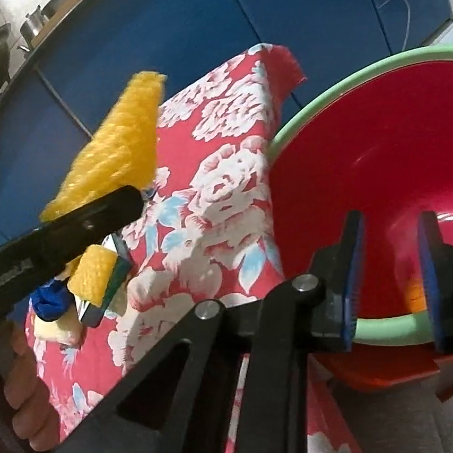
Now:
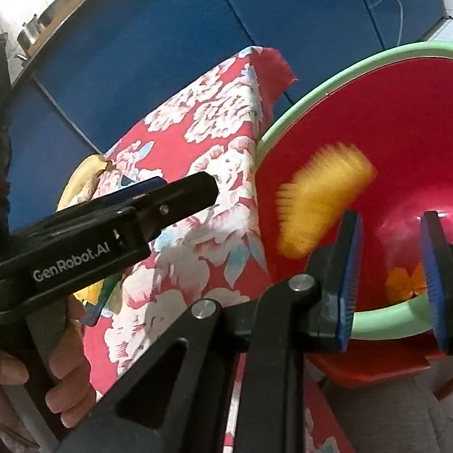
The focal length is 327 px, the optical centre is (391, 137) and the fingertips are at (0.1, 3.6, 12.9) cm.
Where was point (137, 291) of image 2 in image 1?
[143, 293]
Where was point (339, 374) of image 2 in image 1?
[352, 377]
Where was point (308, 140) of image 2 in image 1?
[322, 141]
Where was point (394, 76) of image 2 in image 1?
[411, 78]
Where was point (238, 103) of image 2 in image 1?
[249, 101]
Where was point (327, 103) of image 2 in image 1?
[341, 103]
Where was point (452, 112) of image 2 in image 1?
out of view
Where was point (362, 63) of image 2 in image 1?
[377, 64]
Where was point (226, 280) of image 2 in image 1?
[240, 285]
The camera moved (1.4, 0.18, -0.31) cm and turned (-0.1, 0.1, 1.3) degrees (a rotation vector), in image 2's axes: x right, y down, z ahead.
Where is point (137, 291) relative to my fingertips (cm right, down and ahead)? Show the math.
In image 1: (143, 293)
Lens distortion: too large to triangulate
Depth by eye ≈ 18.5 cm
Right of the camera ≈ -21.0 cm
Down from the camera ≈ 12.8 cm
Offset = (right, down, depth) - fingertips = (-21.0, 12.8, 18.5) - (0.1, 3.6, 12.9) = (-21.1, 9.2, 5.6) cm
Would closing now pinch that exact spot? no
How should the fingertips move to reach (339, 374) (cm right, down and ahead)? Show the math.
In image 1: (352, 377)
Lens distortion: too large to triangulate
Depth by eye ≈ 18.0 cm
Right of the camera ≈ -3.6 cm
Down from the camera ≈ 16.4 cm
Offset = (right, down, depth) - fingertips = (-3.6, 16.4, 18.0) - (0.1, 3.6, 12.9) = (-3.7, 12.8, 5.1) cm
Would closing now pinch that exact spot? no
